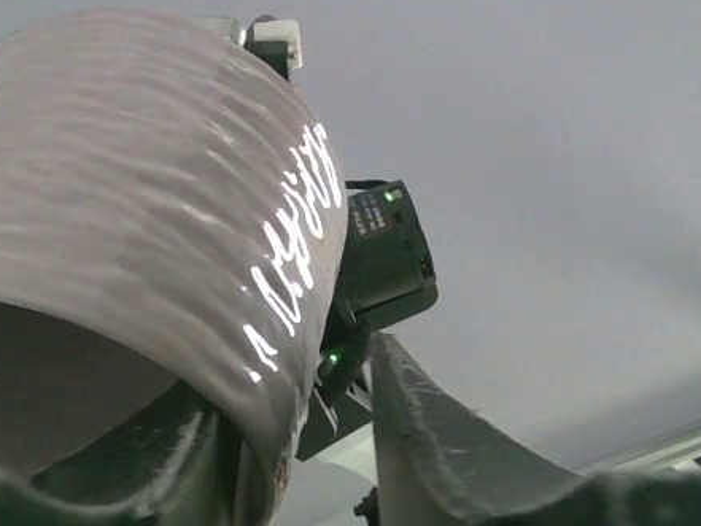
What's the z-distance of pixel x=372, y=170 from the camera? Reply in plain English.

Seen from the camera, pixel x=372, y=170 lies at a depth of 31.1 inches.

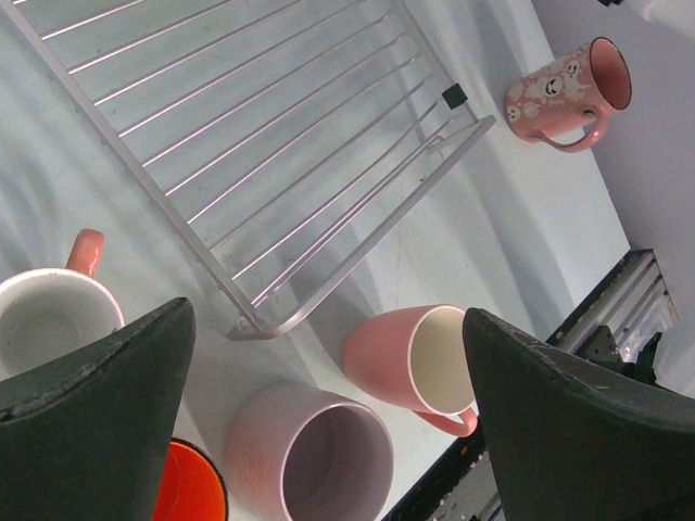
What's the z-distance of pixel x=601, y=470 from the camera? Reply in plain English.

Seen from the camera, pixel x=601, y=470 lies at a depth of 2.9 inches.

